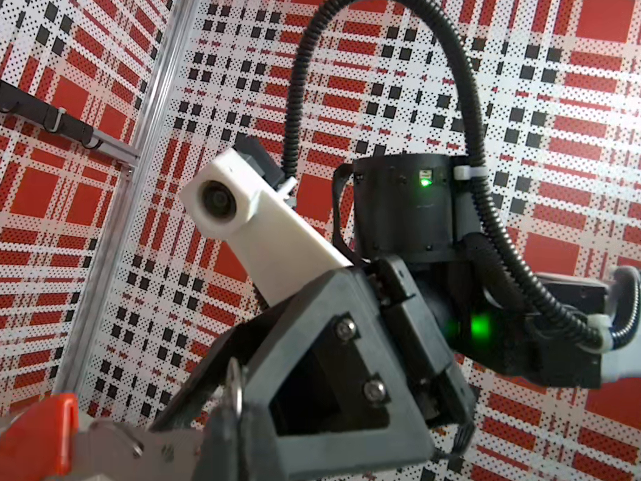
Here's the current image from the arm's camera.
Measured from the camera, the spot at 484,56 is 727 mm away.
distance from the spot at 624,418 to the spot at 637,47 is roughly 507 mm
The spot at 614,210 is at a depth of 700 mm.
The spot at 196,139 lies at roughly 778 mm from the camera.
